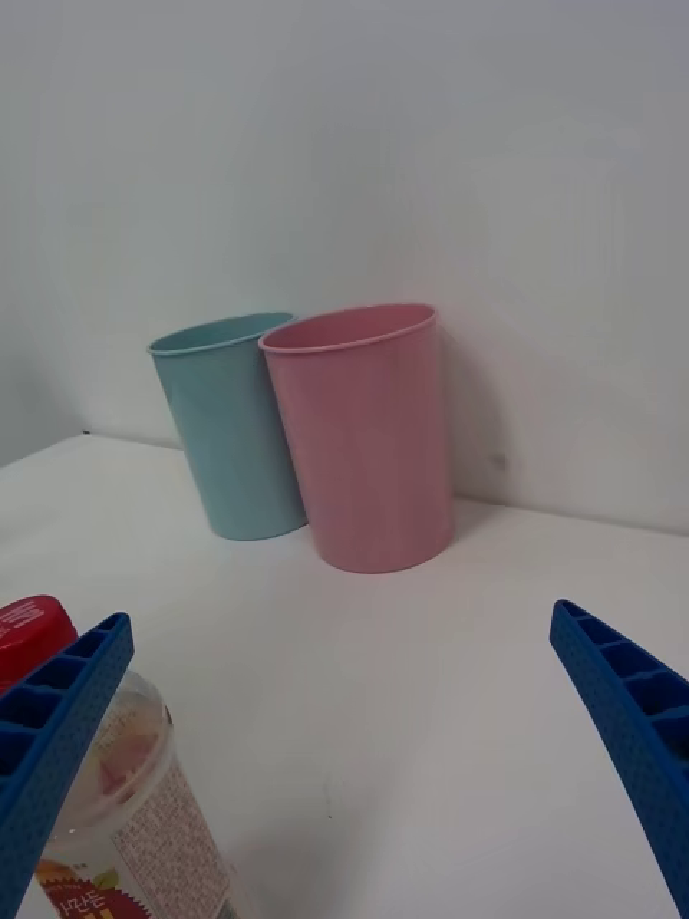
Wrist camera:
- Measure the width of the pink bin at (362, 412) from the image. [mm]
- ~145 millimetres.
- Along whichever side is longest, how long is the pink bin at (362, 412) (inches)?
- ~10.4 inches.
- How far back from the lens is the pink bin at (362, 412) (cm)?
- ~47.1 centimetres.
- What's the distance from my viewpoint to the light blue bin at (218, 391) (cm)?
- ~56.1 centimetres.
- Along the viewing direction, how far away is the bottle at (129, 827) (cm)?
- ~20.7 centimetres.
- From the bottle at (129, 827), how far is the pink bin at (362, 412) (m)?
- ~0.333 metres.
